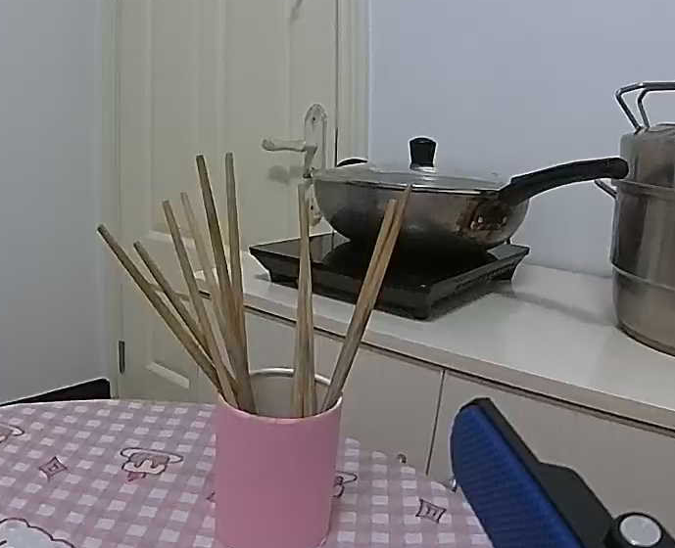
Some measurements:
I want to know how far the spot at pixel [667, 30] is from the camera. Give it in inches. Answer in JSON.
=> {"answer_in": 31.8}
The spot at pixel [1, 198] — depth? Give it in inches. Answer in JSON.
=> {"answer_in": 60.5}
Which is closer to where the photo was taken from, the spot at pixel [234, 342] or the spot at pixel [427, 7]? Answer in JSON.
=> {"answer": "spot at pixel [234, 342]"}
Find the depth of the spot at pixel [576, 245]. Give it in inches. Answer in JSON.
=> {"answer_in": 38.3}
